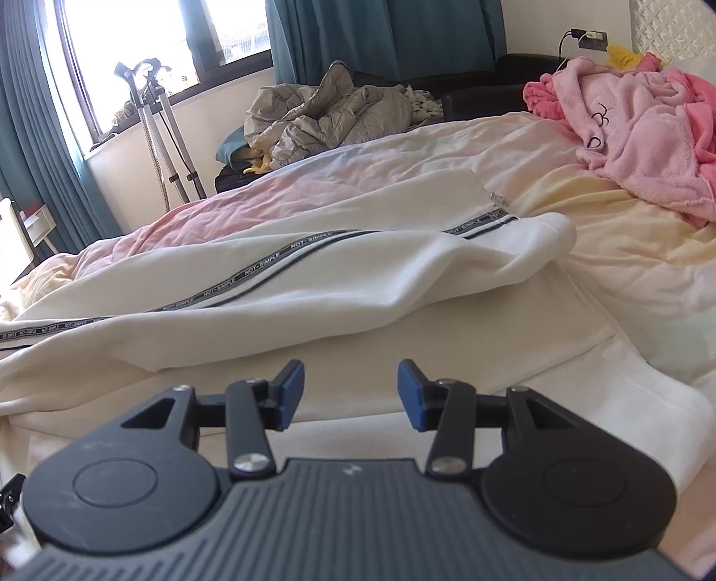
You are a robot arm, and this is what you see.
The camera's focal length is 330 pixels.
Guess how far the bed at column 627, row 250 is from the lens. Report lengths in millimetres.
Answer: around 261 millimetres
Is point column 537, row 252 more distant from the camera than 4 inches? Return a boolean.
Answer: true
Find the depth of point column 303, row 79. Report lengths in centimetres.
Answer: around 131.2 centimetres
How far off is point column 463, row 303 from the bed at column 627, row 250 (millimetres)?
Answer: around 210 millimetres
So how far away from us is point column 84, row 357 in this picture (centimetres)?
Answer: around 23.7 centimetres
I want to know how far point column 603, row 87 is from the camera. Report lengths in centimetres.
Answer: around 39.8 centimetres
